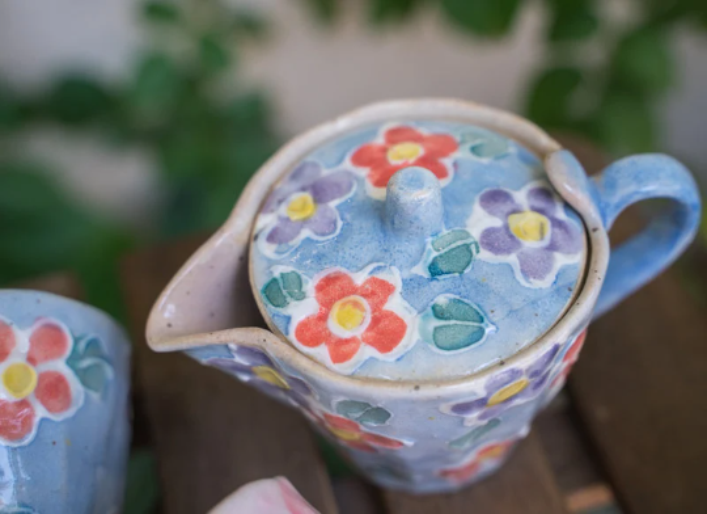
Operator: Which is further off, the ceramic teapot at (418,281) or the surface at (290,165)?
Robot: The surface at (290,165).
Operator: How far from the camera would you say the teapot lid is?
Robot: 12 in.
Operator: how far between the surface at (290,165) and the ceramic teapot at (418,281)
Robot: 3 in.
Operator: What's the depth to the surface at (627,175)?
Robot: 13 in.
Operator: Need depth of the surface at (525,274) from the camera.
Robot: 12 in.
